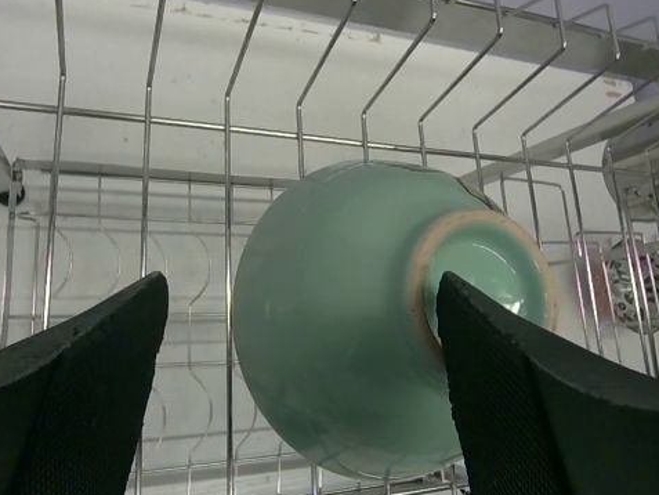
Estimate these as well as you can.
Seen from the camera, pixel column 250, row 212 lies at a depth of 55 centimetres.
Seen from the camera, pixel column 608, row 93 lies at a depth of 79 centimetres.
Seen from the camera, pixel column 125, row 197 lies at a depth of 50 centimetres.
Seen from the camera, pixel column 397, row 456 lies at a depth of 17 centimetres.
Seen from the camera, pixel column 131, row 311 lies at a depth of 12 centimetres.
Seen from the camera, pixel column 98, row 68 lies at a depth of 52 centimetres.
